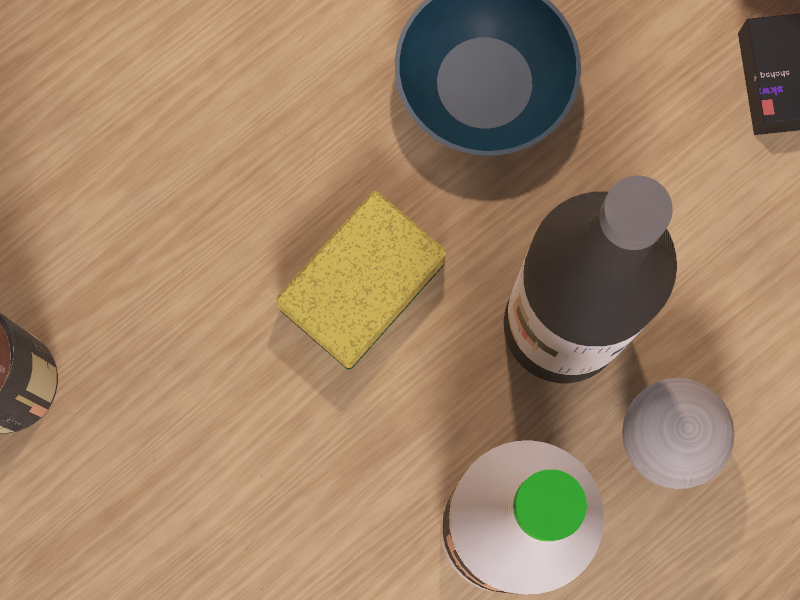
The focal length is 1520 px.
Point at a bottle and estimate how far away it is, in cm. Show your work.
Pixel: (592, 280)
Endpoints: (540, 224), (643, 327)
Size in pixels = sqrt((643 - 540)^2 + (327 - 224)^2) = 146 px
True size ≈ 7.4 cm
Depth = focal length * true size / size in pixels = 1520 * 7.4 / 146 = 77.0 cm
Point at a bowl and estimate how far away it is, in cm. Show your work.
Pixel: (487, 72)
Endpoints: (396, 77), (579, 77)
Size in pixels = 579 - 396 = 183 px
True size ≈ 11.5 cm
Depth = focal length * true size / size in pixels = 1520 * 11.5 / 183 = 95.5 cm
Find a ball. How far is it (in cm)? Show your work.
Pixel: (678, 433)
Endpoints: (638, 394), (717, 473)
Size in pixels = sqrt((717 - 638)^2 + (473 - 394)^2) = 112 px
True size ≈ 6.5 cm
Depth = focal length * true size / size in pixels = 1520 * 6.5 / 112 = 88.2 cm
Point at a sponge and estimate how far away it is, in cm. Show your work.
Pixel: (361, 280)
Endpoints: (310, 337), (412, 222)
Size in pixels = sqrt((412 - 310)^2 + (337 - 222)^2) = 154 px
True size ≈ 9.5 cm
Depth = focal length * true size / size in pixels = 1520 * 9.5 / 154 = 93.8 cm
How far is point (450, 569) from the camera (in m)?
0.93
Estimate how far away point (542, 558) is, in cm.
71.4
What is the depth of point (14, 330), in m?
0.86
